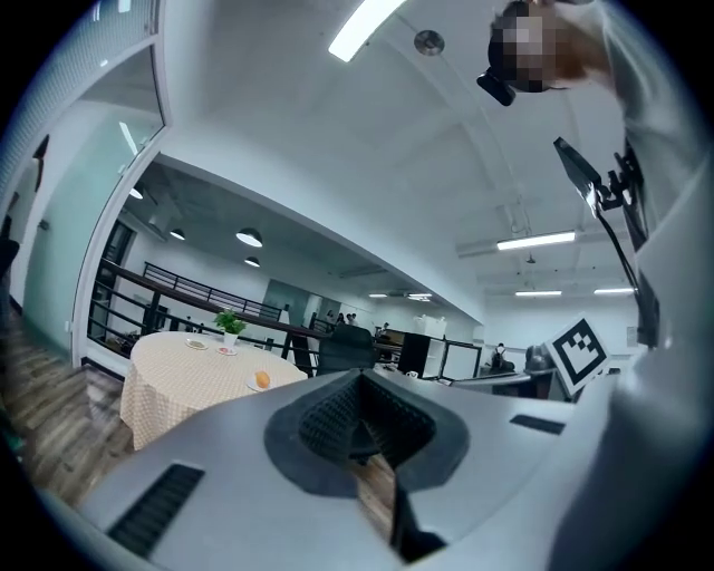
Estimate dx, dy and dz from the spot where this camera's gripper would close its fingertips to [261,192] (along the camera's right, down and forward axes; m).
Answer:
(-0.992, -1.024, 1.356)

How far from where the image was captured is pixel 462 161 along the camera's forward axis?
1987 millimetres

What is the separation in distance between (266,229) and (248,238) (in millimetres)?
2478

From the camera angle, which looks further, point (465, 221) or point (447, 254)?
point (447, 254)

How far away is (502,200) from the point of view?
2.214m

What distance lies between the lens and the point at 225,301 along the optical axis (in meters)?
5.434

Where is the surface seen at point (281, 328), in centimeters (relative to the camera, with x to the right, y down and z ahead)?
(-77.4, 43.2, 161.4)

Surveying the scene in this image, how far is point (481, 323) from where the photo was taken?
4.883 m

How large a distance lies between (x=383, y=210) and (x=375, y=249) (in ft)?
2.375

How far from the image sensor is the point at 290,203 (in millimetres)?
1647

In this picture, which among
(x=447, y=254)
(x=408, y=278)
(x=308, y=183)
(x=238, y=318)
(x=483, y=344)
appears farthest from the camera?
(x=483, y=344)

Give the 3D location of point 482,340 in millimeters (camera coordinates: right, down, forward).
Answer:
(4291, 1866, 4849)

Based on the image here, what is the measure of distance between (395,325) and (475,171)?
590.2cm

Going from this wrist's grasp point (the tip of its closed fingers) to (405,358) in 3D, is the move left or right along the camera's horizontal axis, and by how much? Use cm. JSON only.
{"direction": "right", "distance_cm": 54.2}

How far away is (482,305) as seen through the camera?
16.332 feet

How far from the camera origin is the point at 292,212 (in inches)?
66.59

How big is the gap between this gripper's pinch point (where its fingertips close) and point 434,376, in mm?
2106

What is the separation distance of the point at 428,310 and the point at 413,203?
4609 mm

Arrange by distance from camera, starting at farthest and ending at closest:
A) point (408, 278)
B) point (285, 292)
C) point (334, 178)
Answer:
point (285, 292) → point (408, 278) → point (334, 178)

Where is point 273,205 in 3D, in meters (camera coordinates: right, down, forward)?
(-0.900, -0.874, 1.610)

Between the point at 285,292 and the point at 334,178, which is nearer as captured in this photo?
the point at 334,178

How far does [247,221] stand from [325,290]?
392.8 centimetres

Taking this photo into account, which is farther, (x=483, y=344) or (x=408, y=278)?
(x=483, y=344)

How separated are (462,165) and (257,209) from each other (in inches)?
186.23

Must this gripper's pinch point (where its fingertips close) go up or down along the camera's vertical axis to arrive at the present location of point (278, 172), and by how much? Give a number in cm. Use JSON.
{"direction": "up", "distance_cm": 134.3}

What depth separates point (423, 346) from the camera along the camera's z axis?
169.7 cm

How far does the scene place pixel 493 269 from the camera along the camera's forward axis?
3986 millimetres
